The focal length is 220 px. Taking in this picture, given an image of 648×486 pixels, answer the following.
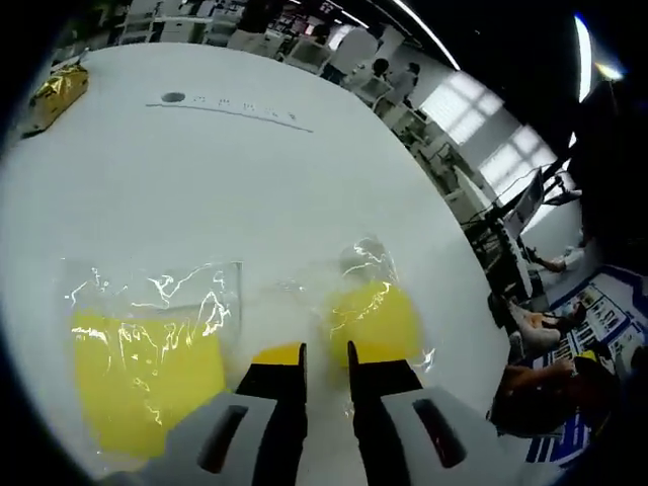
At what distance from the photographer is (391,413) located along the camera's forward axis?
47 mm

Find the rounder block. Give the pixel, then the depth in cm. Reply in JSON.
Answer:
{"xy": [375, 319], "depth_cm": 14.7}

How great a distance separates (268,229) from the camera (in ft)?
0.614

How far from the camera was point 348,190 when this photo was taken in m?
0.294

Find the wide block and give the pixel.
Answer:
(147, 375)

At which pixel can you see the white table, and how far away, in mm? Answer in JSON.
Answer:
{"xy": [253, 203], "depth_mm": 193}

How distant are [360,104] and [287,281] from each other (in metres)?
0.861

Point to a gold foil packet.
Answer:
(56, 96)

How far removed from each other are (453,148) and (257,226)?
4.922m

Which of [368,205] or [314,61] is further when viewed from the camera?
[314,61]

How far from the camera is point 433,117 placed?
3.995m

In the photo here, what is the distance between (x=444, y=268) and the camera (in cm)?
34.1

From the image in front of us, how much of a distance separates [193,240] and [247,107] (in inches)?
10.38

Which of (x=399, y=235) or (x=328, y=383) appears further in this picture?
(x=399, y=235)

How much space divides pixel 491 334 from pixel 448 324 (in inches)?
8.57

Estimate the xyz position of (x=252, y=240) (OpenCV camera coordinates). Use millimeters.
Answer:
(-63, -2, 172)

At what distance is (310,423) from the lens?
0.112 meters

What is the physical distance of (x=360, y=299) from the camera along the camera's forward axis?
0.155 metres

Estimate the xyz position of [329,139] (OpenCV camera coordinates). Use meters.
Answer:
(0.002, -0.192, 0.364)

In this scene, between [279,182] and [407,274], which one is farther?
[407,274]

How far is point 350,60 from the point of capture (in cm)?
201.1
